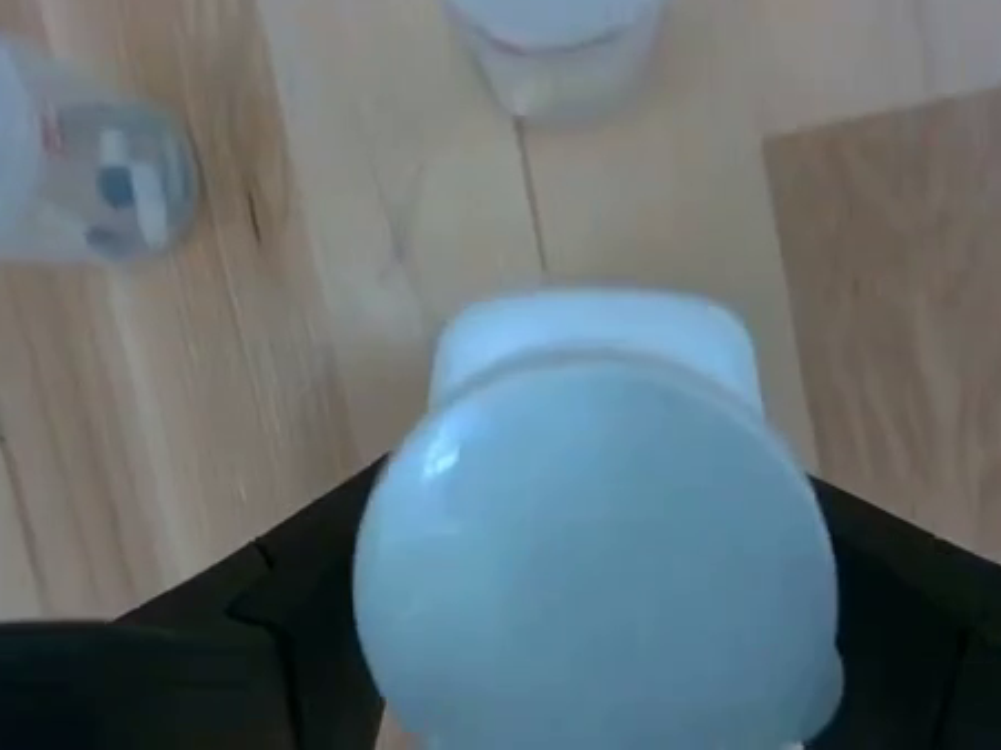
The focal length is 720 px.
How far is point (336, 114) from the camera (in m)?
0.14
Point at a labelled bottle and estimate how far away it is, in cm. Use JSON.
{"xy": [593, 546], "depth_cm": 6.5}
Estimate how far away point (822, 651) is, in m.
0.07
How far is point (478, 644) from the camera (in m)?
0.07
